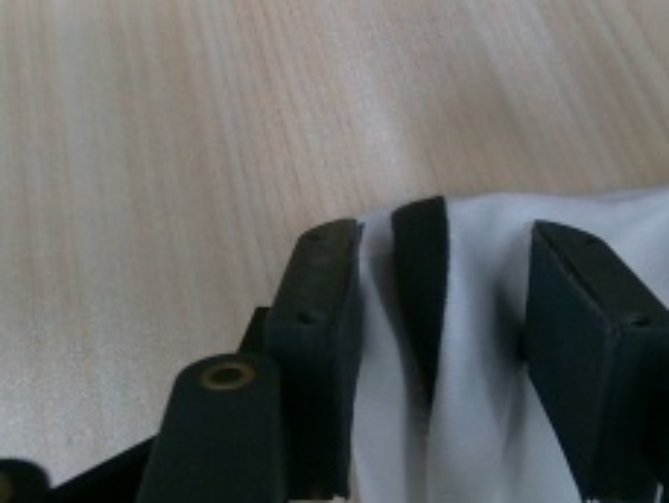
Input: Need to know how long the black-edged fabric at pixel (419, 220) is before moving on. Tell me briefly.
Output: Somewhere around 3 centimeters.
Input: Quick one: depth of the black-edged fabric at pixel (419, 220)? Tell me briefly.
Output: I'd estimate 10 centimeters.
